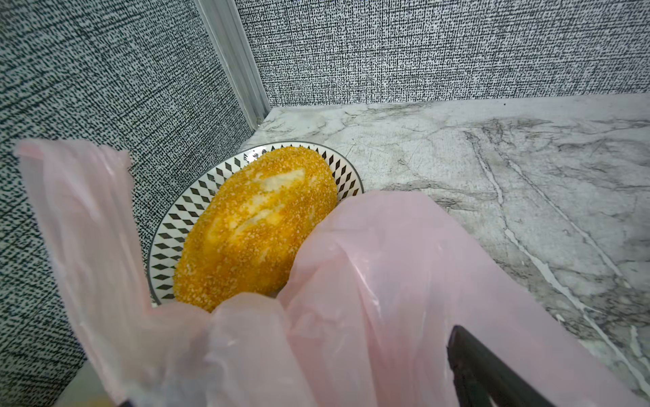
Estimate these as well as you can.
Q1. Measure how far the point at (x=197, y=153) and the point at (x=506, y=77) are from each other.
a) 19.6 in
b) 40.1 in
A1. a) 19.6 in

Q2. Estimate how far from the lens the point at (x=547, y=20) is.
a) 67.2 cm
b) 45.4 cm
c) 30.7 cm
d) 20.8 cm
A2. c) 30.7 cm

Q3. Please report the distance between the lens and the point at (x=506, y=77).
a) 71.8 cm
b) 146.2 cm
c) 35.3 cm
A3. c) 35.3 cm

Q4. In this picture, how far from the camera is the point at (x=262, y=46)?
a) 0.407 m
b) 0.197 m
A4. a) 0.407 m

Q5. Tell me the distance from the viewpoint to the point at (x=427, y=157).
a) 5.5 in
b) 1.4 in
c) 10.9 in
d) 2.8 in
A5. c) 10.9 in

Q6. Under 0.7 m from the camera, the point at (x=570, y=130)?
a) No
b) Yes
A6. b) Yes

